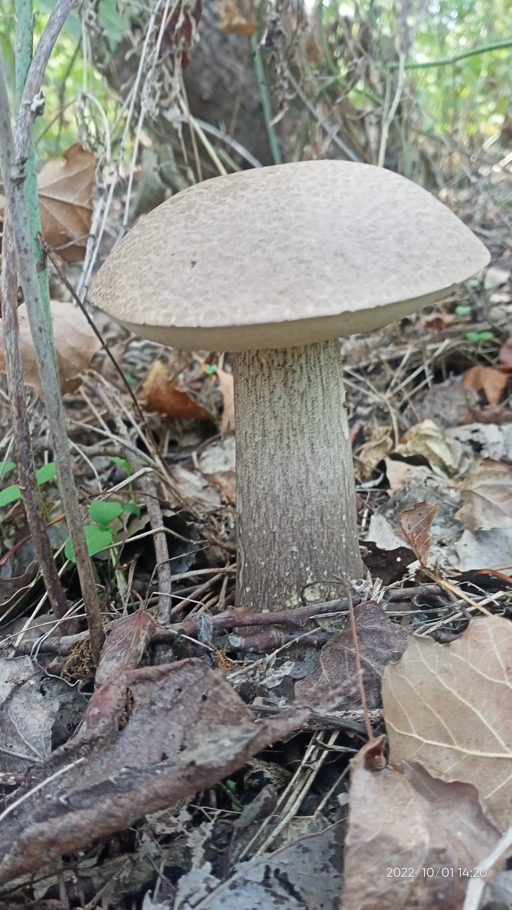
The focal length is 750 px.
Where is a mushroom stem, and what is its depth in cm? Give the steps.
Location: (293, 476)
Opposite edges: (291, 348), (293, 604)
Size in pixels = √((293 - 291)² + (604 - 348)²) = 256 px
Physical size ≈ 8.3 cm
Distance = focal length × physical size / size in pixels = 750 × 8.3 / 256 = 24.3 cm
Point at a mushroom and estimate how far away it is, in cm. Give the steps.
Location: (287, 332)
Opposite edges: (276, 609), (294, 165)
Size in pixels = √((294 - 276)² + (609 - 165)²) = 444 px
Physical size ≈ 12.2 cm
Distance = focal length × physical size / size in pixels = 750 × 12.2 / 444 = 20.6 cm
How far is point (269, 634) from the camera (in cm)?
23.3
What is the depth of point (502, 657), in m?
0.183
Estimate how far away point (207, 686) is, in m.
0.184
